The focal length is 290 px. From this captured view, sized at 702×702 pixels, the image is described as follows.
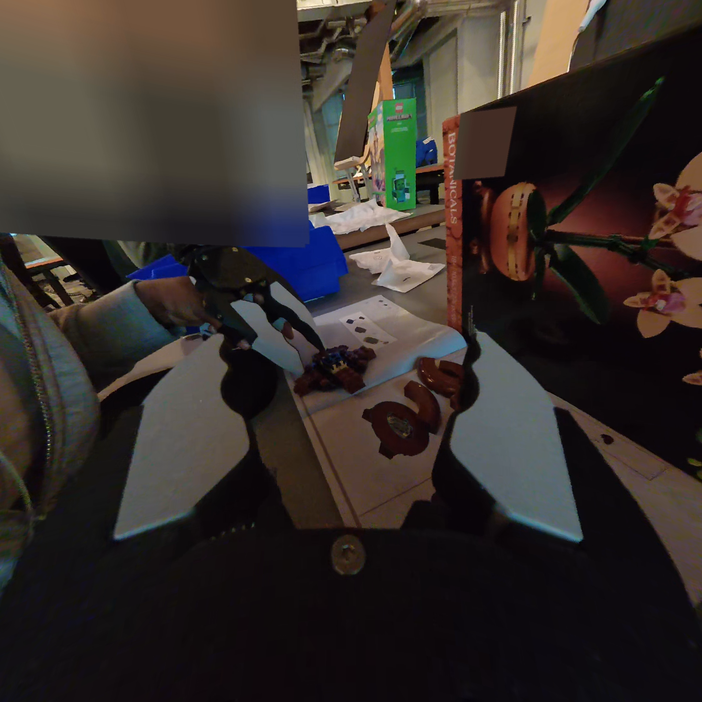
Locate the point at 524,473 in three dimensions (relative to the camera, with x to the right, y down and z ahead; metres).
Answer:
(0.039, 0.028, 0.066)

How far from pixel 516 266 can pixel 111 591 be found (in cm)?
24.8

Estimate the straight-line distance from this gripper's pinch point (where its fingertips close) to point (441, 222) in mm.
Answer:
772

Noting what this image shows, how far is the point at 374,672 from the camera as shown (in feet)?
0.125

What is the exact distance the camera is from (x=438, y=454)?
0.075 meters

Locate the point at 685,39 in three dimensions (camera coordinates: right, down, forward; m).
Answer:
(0.122, -0.113, 0.107)

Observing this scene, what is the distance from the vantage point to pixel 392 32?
436.6 cm

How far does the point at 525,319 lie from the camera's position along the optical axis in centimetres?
22.0

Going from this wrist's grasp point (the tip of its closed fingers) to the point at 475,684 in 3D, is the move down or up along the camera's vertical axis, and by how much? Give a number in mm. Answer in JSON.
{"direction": "down", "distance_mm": 53}

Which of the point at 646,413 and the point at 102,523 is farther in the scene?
the point at 646,413

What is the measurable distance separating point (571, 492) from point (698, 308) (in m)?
0.132

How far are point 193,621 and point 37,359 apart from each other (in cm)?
26.5

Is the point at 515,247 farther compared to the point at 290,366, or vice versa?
the point at 290,366

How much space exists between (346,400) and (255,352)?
0.143 m

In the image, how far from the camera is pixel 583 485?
0.209 feet

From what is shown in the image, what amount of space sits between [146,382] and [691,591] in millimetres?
426

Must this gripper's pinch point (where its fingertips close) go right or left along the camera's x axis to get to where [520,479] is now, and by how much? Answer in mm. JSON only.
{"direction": "right", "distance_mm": 39}

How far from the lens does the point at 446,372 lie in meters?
0.259

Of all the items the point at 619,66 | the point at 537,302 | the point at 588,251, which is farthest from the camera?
the point at 537,302

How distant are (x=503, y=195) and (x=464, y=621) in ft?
0.764

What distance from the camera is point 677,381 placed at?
144 mm

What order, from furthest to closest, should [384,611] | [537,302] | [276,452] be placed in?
[276,452] → [537,302] → [384,611]

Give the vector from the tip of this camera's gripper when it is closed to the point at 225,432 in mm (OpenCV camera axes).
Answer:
(-31, 31, -67)

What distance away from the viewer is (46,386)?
21.1cm

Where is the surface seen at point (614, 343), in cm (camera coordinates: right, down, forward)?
(14.9, -0.4, 16.7)

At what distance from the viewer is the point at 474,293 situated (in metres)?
0.264
